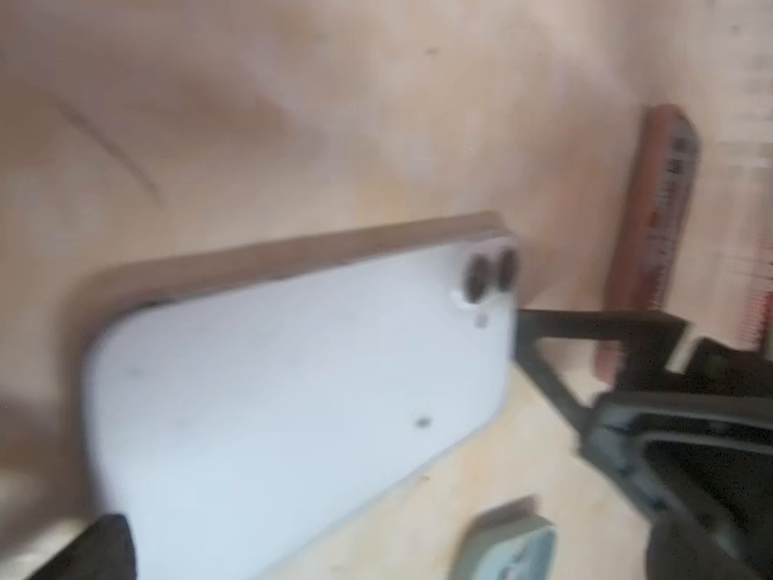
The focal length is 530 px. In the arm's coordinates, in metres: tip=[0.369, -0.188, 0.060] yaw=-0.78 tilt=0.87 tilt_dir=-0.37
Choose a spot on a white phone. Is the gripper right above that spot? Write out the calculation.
White phone: at (273, 395)
Spot straight below the gripper: (249, 457)
Offset right in the image: about 0.006 m
Offset up in the image: about 0.012 m
Image right, in the arm's axes = (cos(yaw), sin(yaw)) = (cos(-0.78), sin(-0.78)) = (0.711, -0.703)
Image up, in the arm's axes = (-sin(yaw), cos(yaw)) = (0.703, 0.711)
Move = offset right * image right + offset up * image up = 0.006 * (0.711, -0.703) + 0.012 * (0.703, 0.711) = (0.013, 0.004) m
Goal = tip + move = (0.369, -0.188) + (0.013, 0.004) = (0.382, -0.184) m
Distance to move = sqrt(0.013^2 + 0.004^2) = 0.014 m
Lined up (within 0.02 m)? 0.014 < 0.02, so yes
